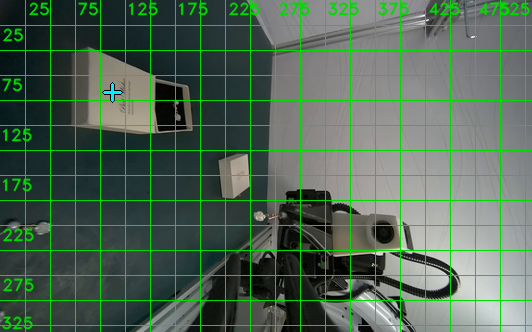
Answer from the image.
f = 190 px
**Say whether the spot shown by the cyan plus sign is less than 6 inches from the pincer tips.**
No.

